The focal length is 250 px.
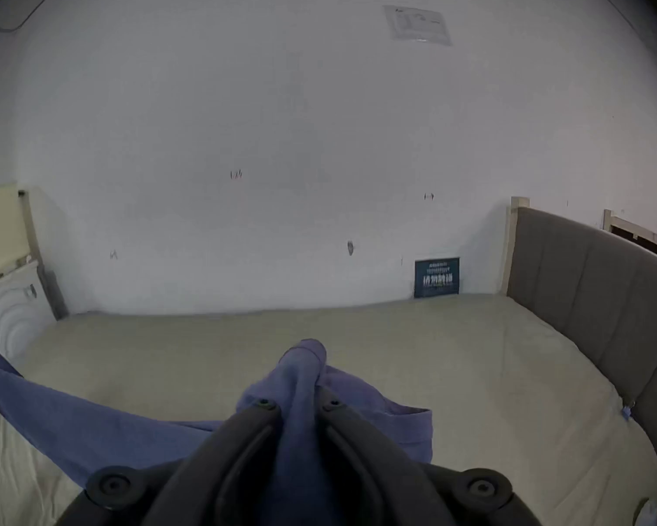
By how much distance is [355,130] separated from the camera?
70.3cm

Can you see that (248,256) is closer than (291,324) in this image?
No

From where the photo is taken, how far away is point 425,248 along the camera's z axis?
82.1 cm

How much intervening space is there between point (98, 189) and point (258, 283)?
82.1 cm

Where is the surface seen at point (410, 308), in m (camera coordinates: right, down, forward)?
(0.261, 0.141, 0.754)

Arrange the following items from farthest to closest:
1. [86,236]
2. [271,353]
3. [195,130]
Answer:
[86,236], [195,130], [271,353]

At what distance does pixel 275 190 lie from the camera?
75.5 cm

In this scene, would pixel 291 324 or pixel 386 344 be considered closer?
pixel 386 344

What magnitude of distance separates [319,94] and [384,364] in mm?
778

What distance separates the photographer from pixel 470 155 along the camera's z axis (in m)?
0.723

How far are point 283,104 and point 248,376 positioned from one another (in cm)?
77.9

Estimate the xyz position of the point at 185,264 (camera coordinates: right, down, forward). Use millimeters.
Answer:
(-529, -2, 817)

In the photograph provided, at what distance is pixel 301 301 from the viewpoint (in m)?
0.869

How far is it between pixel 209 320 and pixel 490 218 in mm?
1075

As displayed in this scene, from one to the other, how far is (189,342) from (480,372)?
0.782 meters

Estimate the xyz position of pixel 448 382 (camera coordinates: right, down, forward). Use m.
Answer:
(0.254, 0.239, 0.436)

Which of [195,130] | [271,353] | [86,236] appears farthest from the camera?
[86,236]

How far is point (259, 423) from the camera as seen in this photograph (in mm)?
73

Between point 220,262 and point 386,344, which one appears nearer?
point 386,344

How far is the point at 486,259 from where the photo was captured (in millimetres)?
835

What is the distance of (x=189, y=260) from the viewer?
0.813 m

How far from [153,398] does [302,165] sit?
0.760m

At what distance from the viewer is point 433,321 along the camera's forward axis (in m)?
0.664
